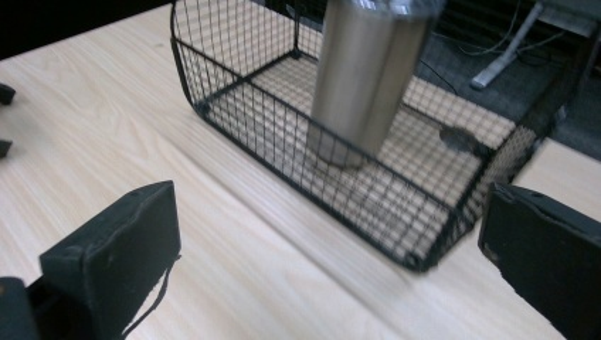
Query: Guess how far the spot at pixel 265,285 is from the lens. Measure in centimetres.
Result: 26.1
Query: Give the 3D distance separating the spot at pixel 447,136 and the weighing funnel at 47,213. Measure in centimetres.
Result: not in view
Query: The steel tumbler at 369,78 and the spot at pixel 559,182: how much farther off is the second one? Measure in centimetres.
Result: 8.4
